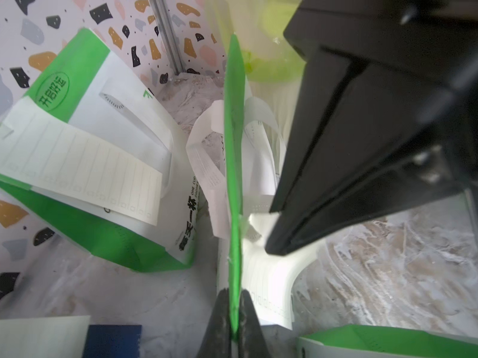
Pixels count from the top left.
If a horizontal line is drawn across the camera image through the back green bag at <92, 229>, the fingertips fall below it.
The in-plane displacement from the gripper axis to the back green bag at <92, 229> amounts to 152 mm left and 46 mm down.
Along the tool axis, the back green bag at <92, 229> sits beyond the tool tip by 109 mm.
